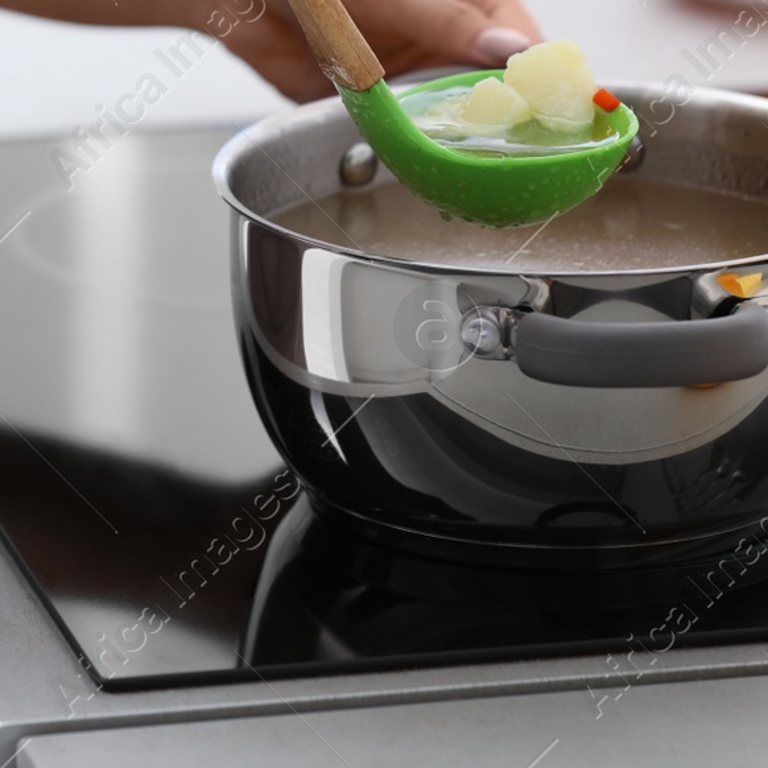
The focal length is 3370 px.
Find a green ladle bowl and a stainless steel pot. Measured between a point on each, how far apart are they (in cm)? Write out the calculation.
Green ladle bowl: pixel (486, 169), depth ≈ 107.3 cm
Stainless steel pot: pixel (568, 345), depth ≈ 99.0 cm
Gap across the image ≈ 5.1 cm
Depth gap = 107.3 - 99.0 = 8.3 cm
Total distance = sqrt(gap across the image^2 + depth gap^2) = sqrt(5.1^2 + 8.3^2) = 9.7 cm
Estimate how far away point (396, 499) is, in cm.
103.3
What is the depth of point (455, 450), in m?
1.013
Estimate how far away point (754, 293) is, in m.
0.995
